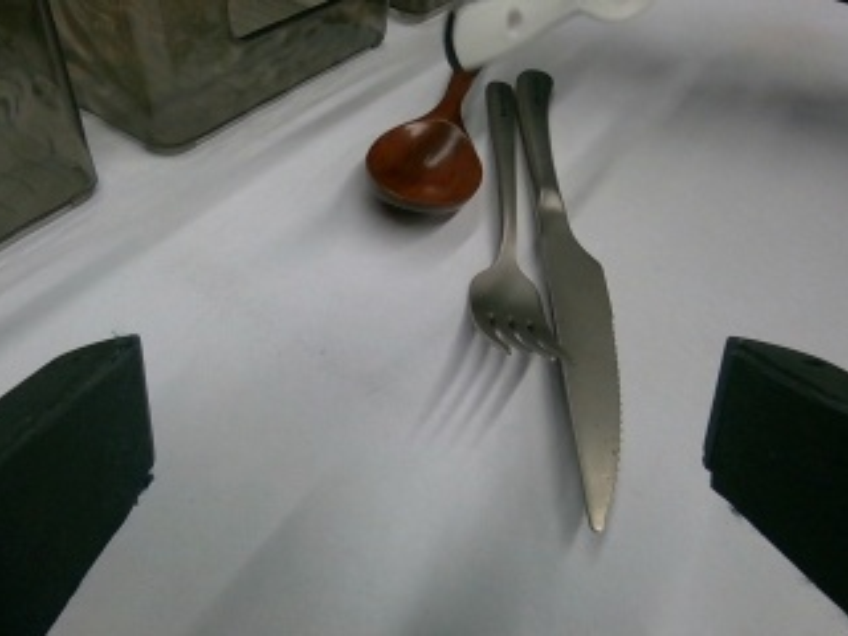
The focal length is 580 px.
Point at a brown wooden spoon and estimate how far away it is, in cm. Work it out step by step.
Pixel: (420, 162)
Edge pixels: (371, 147), (471, 142)
Apparent size = sqrt((471 - 371)**2 + (147 - 142)**2) = 100 px
True size ~ 3.7 cm
Depth = focal length * true size / apparent size = 580 * 3.7 / 100 = 21.5 cm
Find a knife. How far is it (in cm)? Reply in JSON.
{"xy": [573, 271], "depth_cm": 19.0}
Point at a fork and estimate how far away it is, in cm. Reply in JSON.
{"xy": [507, 308], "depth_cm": 17.7}
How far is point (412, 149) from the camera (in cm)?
20.2
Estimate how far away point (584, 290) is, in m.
0.18
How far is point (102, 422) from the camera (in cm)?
7.3
